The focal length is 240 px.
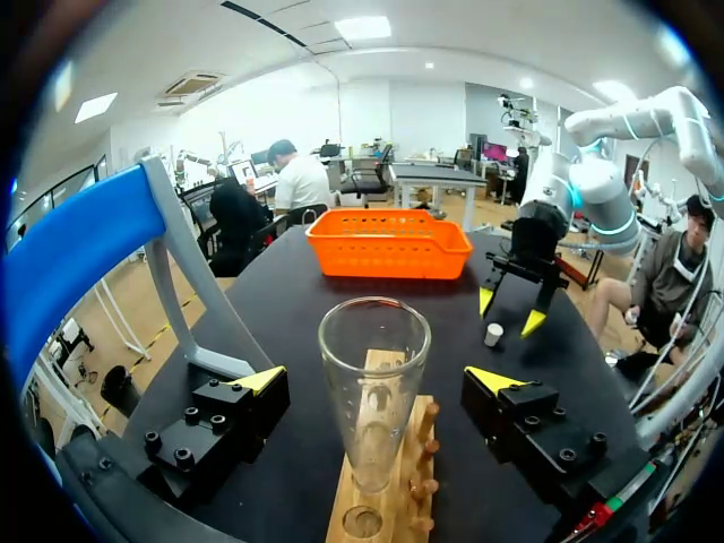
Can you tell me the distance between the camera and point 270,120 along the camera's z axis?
420.9cm

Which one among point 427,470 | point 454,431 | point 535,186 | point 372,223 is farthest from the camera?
point 372,223

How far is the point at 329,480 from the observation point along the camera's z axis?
6.53 inches

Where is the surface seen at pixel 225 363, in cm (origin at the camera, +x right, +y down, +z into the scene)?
(-19.0, 10.4, 25.5)

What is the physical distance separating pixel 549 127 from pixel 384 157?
4.44m

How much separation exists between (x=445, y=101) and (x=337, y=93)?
7.361 ft

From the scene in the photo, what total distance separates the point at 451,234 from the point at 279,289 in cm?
37.1

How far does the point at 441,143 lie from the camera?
4.29m

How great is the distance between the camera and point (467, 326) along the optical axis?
0.33 metres

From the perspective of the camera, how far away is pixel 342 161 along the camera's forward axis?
11.741ft

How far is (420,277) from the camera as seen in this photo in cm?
43.0

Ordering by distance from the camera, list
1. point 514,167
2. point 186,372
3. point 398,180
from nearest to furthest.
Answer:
point 186,372
point 398,180
point 514,167

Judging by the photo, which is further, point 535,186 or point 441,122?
point 441,122

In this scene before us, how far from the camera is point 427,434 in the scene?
17.0 cm

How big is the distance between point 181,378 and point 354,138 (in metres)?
5.19

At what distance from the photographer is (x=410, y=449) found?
0.18 meters

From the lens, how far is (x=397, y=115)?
405.1 centimetres

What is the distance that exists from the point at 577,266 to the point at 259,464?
3.05 m

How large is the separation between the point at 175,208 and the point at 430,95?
17.665 feet

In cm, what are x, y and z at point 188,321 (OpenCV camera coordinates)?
(-141.1, 29.7, 142.0)

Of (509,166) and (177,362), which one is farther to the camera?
(509,166)

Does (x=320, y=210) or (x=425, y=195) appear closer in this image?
(x=320, y=210)

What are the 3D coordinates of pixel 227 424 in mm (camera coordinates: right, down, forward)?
(-49, 48, 59)
